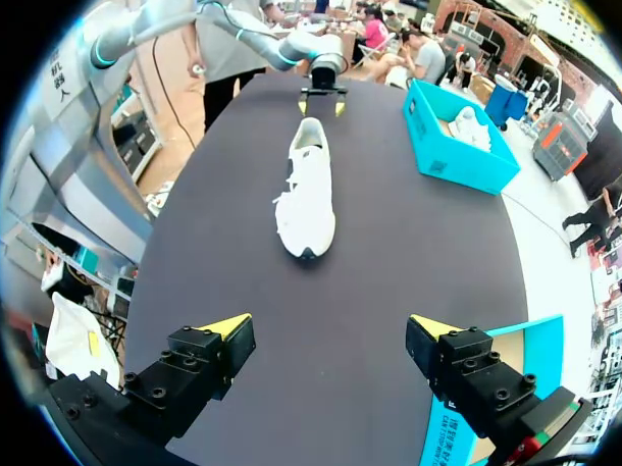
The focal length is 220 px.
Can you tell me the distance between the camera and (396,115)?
63.7 centimetres

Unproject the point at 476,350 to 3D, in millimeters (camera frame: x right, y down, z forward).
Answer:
(62, 45, 54)

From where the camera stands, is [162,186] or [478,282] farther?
[162,186]

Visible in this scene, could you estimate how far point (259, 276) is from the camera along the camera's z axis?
0.377 m

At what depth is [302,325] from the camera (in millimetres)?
338

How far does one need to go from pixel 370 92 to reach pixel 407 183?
510 mm

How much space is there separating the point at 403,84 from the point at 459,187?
1.587 metres

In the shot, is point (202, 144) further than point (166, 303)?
Yes

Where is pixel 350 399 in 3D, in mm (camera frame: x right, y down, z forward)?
(59, 277, 276)

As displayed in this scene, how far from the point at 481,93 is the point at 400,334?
189.46 inches

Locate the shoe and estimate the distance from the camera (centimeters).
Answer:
(307, 189), 36.0 centimeters

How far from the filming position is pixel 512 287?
352 mm

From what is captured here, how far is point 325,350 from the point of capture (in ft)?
1.046

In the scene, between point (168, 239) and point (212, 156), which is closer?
point (168, 239)

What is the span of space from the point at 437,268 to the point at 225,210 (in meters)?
0.467

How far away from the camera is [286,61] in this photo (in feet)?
1.741

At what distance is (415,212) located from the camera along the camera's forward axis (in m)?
0.445

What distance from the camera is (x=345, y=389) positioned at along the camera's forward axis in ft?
0.935
